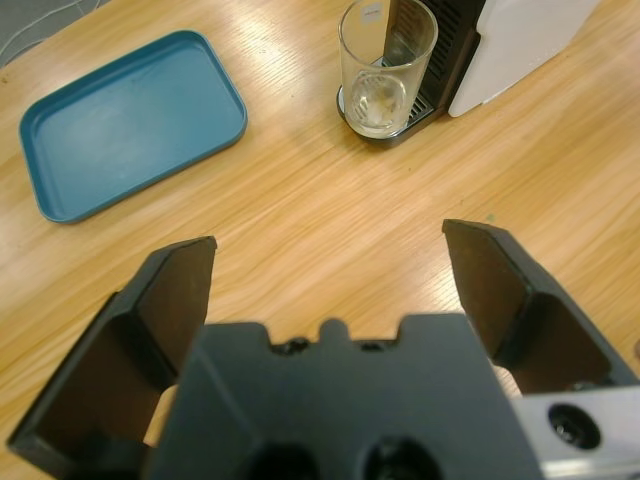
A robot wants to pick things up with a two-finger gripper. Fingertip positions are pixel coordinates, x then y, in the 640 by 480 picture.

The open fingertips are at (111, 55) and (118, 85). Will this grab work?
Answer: Yes

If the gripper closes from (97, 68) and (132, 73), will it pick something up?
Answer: No

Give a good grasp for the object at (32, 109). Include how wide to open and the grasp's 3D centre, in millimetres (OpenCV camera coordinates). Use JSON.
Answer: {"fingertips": [[151, 168], [161, 190]], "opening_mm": 30, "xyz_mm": [-179, -84, 312]}

